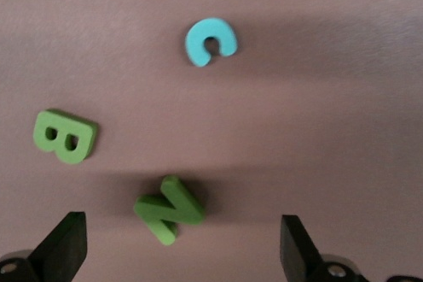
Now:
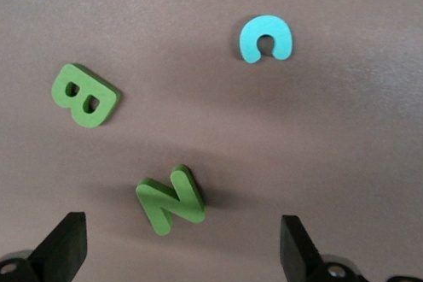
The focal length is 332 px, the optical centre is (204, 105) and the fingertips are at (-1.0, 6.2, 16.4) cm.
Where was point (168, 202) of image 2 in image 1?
[166, 213]
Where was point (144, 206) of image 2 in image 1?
[145, 221]
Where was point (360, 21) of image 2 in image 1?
[294, 0]
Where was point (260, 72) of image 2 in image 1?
[214, 72]
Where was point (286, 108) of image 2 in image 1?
[248, 99]
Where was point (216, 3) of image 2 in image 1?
[158, 21]
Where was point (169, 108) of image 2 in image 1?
[143, 126]
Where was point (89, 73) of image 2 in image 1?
[63, 114]
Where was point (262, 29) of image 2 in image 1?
[204, 32]
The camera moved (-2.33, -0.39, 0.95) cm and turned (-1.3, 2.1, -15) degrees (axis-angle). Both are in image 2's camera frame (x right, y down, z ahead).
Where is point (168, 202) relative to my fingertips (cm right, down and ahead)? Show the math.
Same point in image 1: (166, 213)
Lens distortion: small
With the camera's turn undone = (166, 213) rotated by (1.3, -2.1, 15) degrees = (128, 190)
Parallax in x = 128 - 168 = -40 px
Pixels from centre = 128 - 204 = -76 px
Depth = (focal length * move right - pixels from centre * move ahead) / parallax = (332 * (-2.33) - (-76) * 0.95) / (-40) = (-773.56 - (-72.2)) / (-40) = -701.36 / (-40) = 17.5 cm
Right of the camera = (x - centre x) * depth / focal length = (168 - 204) * 17.5 / 332 = -1.9 cm
Down from the camera = (y - centre y) * depth / focal length = (202 - 105) * 17.5 / 332 = 5.1 cm
Offset = (right, down, depth) - fingertips = (-1.9, 5.1, 17.5) - (-1.0, 6.2, 16.4) = (-0.9, -1.1, 1.1) cm
Is that point where the fingertips would close? maybe
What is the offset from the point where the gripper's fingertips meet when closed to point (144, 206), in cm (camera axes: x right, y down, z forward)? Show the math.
Same point in image 1: (145, 221)
Lens distortion: small
With the camera's turn undone = (145, 221) rotated by (1.3, -2.1, 15) degrees = (106, 193)
Parallax in x = 106 - 144 = -38 px
Pixels from centre = 106 - 204 = -98 px
Depth = (focal length * move right - pixels from centre * move ahead) / parallax = (332 * (-2.33) - (-98) * 0.95) / (-38) = (-773.56 - (-93.1)) / (-38) = -680.46 / (-38) = 17.9 cm
Right of the camera = (x - centre x) * depth / focal length = (144 - 204) * 17.9 / 332 = -3.2 cm
Down from the camera = (y - centre y) * depth / focal length = (206 - 105) * 17.9 / 332 = 5.4 cm
Offset = (right, down, depth) - fingertips = (-3.2, 5.4, 17.9) - (-1.0, 6.2, 16.4) = (-2.2, -0.8, 1.5) cm
Is that point where the fingertips would close? no
